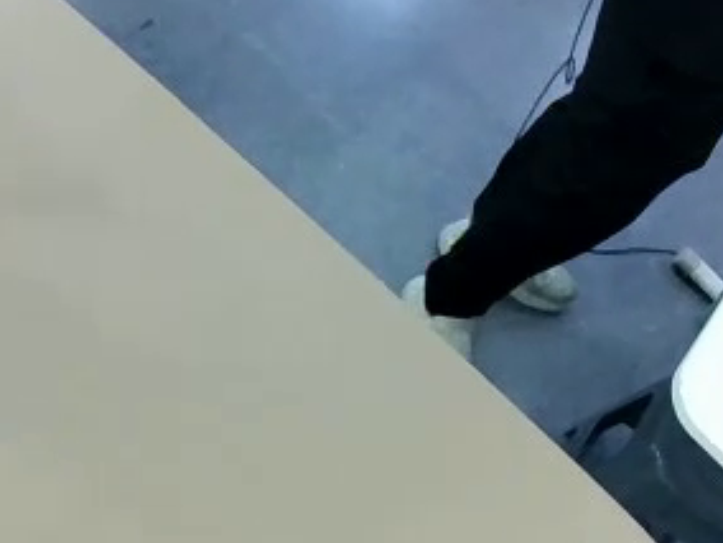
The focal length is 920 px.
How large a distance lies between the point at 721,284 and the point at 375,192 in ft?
2.792

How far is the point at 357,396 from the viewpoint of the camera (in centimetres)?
74.9

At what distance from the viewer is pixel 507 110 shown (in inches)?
89.21

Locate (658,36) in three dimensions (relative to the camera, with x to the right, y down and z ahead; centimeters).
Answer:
(37.2, -29.3, 109.1)

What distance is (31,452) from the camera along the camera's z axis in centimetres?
64.8

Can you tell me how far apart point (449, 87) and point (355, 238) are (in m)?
0.544

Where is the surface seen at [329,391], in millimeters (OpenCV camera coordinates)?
(-25, 97, 744)

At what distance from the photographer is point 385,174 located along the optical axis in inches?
80.74

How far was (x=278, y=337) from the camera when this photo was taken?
2.477 feet

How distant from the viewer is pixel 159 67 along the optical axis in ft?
6.716

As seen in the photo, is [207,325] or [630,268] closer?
[207,325]

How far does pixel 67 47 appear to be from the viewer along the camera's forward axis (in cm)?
85.4

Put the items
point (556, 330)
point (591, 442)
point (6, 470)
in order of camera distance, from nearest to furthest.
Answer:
point (6, 470)
point (591, 442)
point (556, 330)

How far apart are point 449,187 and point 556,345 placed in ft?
1.414

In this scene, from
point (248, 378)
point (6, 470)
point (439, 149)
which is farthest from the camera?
point (439, 149)

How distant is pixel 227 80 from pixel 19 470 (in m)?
1.553

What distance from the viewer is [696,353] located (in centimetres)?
88.1

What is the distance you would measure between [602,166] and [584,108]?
9.0cm

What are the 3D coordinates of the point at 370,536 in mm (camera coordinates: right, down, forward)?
(9, 202, 688)

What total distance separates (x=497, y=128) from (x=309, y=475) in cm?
164.5

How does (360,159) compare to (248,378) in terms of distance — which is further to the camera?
(360,159)

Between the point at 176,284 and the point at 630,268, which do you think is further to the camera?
the point at 630,268

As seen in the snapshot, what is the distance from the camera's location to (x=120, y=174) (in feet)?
2.611
